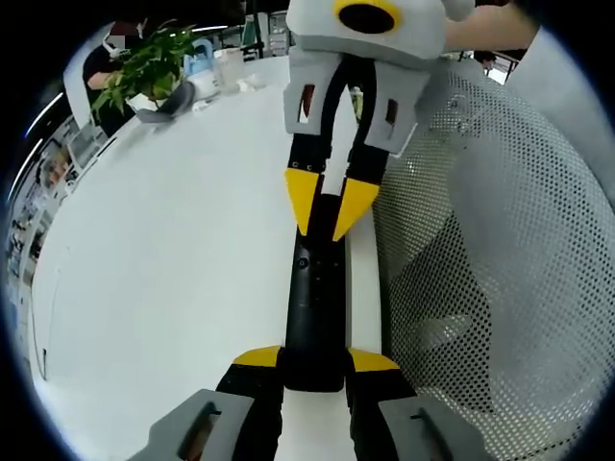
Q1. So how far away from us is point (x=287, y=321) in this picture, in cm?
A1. 12.4 cm

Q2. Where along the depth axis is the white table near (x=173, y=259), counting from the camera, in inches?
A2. 6.3 in

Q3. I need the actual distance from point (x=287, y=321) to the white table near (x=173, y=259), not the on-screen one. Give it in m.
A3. 0.130 m

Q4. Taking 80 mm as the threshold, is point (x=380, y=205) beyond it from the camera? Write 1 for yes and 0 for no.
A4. 1

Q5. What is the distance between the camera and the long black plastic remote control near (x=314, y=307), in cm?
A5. 12.4 cm

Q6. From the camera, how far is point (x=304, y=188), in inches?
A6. 4.8 in

